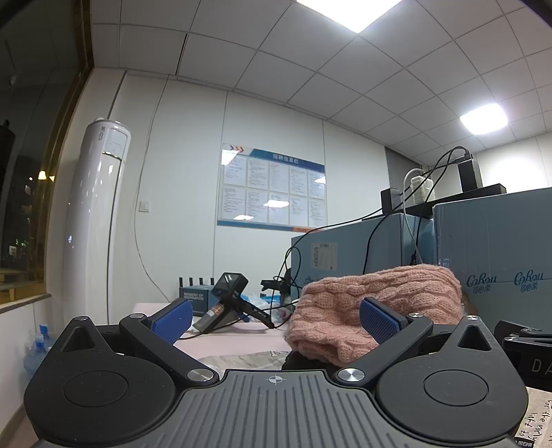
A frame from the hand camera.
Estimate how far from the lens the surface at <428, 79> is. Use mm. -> About 1822 mm from the camera.
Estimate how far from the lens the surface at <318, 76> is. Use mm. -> About 2066 mm from the camera.
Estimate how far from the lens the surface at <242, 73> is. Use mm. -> About 2035 mm from the camera.
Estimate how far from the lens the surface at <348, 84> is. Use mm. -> About 2147 mm from the camera.
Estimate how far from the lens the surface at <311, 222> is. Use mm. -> About 2604 mm from the camera.
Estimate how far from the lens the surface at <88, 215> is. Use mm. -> About 1199 mm from the camera.
